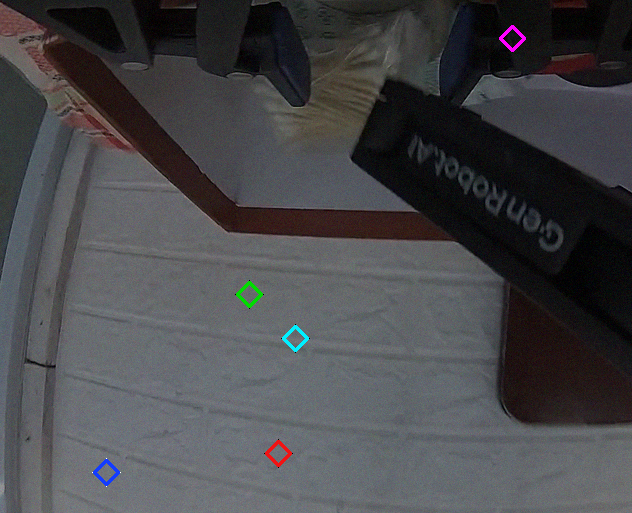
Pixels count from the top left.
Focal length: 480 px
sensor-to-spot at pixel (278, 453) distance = 17.8 inches
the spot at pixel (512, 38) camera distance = 2.9 inches
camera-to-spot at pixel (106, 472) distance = 18.8 inches
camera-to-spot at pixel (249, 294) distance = 19.3 inches
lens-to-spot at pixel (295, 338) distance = 18.6 inches
